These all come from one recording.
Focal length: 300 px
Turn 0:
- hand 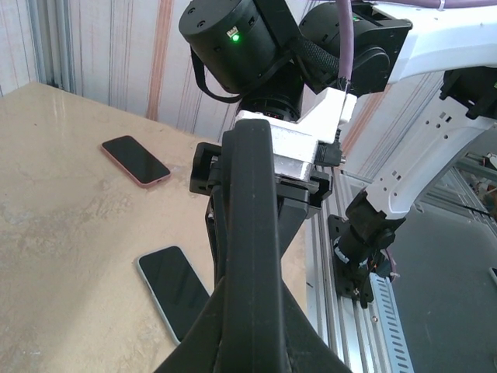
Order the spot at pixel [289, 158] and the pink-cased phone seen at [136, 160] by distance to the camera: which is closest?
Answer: the spot at pixel [289, 158]
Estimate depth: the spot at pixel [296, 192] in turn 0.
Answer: 16 centimetres
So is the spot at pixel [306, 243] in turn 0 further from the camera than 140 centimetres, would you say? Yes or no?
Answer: no
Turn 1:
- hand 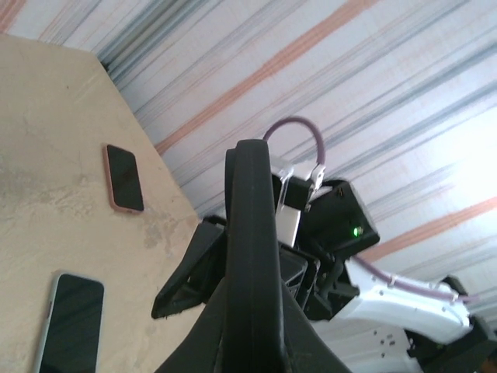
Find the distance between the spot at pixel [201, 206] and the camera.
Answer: 85 centimetres
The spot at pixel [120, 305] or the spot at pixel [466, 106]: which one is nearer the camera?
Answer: the spot at pixel [120, 305]
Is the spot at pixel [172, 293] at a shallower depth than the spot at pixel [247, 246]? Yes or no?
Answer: no
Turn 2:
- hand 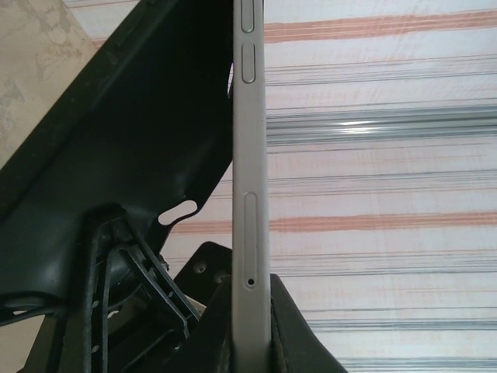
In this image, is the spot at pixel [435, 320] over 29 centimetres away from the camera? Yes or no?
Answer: yes
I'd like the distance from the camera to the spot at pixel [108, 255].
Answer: 11 centimetres
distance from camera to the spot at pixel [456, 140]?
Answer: 78 centimetres
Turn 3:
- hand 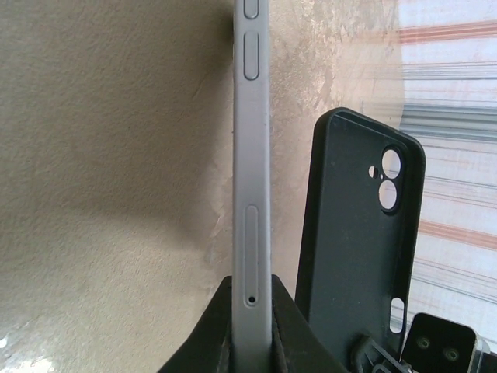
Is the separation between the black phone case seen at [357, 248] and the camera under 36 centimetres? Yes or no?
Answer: yes
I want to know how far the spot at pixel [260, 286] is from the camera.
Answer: 7 centimetres
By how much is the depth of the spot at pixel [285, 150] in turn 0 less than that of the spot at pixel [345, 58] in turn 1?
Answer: 53 centimetres
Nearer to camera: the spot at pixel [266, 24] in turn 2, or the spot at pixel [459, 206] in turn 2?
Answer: the spot at pixel [266, 24] in turn 2
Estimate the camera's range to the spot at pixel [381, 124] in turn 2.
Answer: 78 centimetres
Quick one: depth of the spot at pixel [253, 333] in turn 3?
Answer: 7 centimetres
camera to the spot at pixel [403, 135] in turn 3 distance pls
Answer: 17 centimetres
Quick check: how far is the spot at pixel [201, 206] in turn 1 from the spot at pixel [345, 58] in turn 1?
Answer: 52 centimetres
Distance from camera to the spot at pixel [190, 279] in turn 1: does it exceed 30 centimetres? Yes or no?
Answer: no
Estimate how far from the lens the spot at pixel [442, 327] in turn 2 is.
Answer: 64 centimetres
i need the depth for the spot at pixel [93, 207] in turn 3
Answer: 9 centimetres
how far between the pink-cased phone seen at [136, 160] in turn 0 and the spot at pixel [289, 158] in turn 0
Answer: 53 centimetres
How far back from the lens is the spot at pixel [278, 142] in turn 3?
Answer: 19 centimetres
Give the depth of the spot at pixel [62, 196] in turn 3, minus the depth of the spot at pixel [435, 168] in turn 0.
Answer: -34 centimetres
